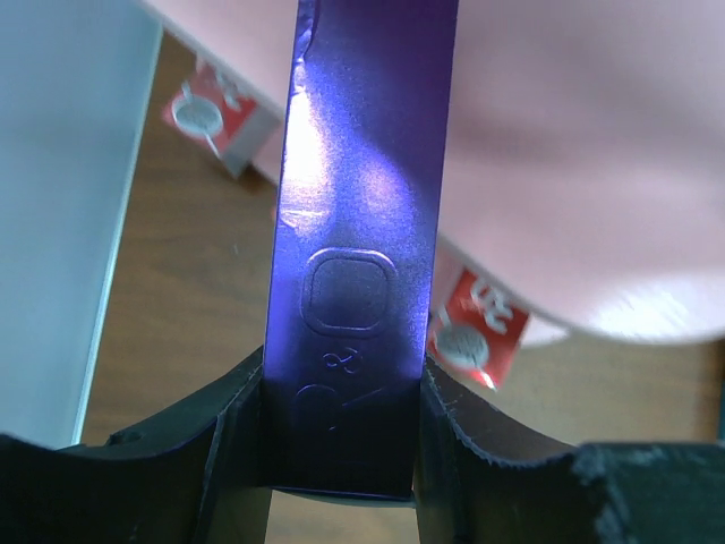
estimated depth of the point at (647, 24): 18.8cm
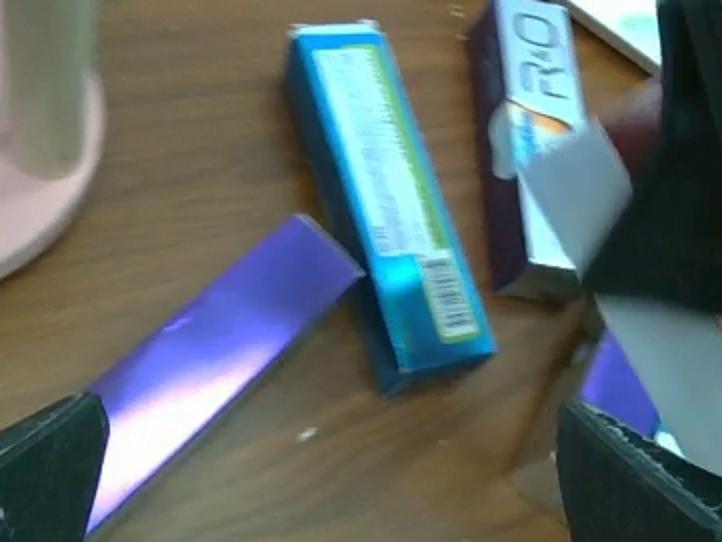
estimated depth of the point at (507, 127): 43.2cm
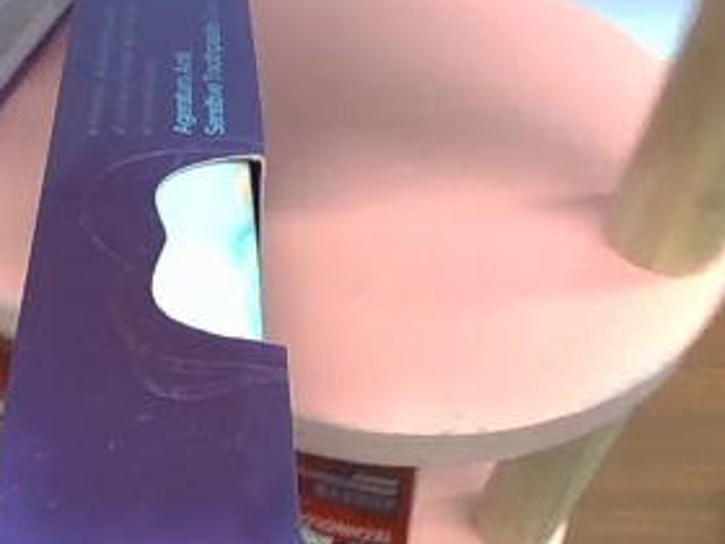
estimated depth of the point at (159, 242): 16.0cm
